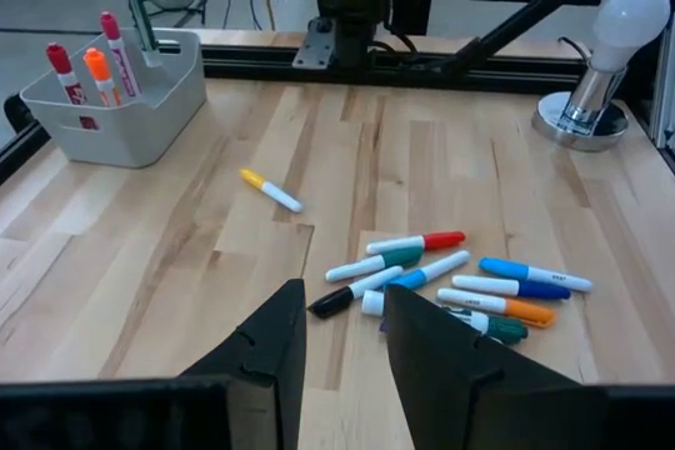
lateral gap from the jaws to the green-labelled marker at (404, 256):
7 cm right.
the orange marker at (93, 58) or the orange-capped white marker at (535, 316) closer to end-of-arm tool:
The orange-capped white marker.
the green-labelled marker at (404, 256) along-axis offset from the jaw tips:
22 cm.
